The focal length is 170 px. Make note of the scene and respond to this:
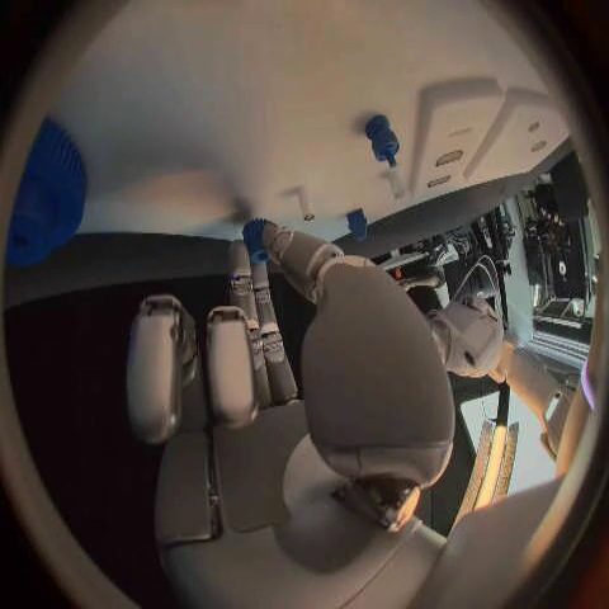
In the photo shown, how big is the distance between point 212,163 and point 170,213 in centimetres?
4.3

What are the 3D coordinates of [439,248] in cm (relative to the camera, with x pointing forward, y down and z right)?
(109.7, -37.0, 114.0)

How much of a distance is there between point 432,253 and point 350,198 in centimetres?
150.9

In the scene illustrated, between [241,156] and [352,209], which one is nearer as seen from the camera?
[241,156]

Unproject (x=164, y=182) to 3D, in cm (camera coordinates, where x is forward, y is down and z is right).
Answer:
(6.2, -4.9, -6.8)

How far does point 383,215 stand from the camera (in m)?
0.206

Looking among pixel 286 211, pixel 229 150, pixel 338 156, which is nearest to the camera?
pixel 229 150

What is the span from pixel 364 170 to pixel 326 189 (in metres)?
0.032

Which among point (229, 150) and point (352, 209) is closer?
point (229, 150)

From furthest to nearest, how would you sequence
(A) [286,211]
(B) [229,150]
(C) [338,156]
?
(A) [286,211] → (C) [338,156] → (B) [229,150]

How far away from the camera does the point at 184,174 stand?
65 millimetres

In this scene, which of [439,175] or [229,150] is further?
[439,175]

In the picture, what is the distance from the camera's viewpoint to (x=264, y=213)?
0.128 metres

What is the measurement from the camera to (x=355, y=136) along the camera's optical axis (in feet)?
0.246

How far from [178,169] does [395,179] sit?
0.153m

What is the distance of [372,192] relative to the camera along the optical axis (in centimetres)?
14.0

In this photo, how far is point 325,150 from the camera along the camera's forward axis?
8.2 centimetres

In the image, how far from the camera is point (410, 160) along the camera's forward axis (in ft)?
0.321

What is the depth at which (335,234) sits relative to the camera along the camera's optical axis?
0.759 ft

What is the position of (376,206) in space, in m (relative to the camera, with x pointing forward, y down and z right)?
(0.173, -0.090, 0.087)

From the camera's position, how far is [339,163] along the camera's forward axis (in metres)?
0.095

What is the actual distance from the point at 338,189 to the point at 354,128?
5.6 cm

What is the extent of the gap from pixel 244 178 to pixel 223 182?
12mm
